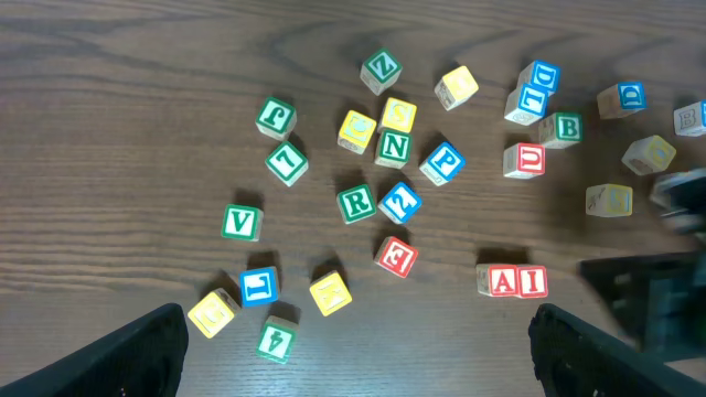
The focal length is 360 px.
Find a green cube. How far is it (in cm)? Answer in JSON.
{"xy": [276, 121], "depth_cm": 34.5}
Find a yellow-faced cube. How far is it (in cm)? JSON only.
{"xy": [400, 110], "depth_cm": 35.9}
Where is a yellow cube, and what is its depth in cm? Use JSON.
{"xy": [329, 291], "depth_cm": 33.1}
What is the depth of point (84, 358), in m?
0.065
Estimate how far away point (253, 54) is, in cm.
38.3
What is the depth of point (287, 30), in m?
0.390
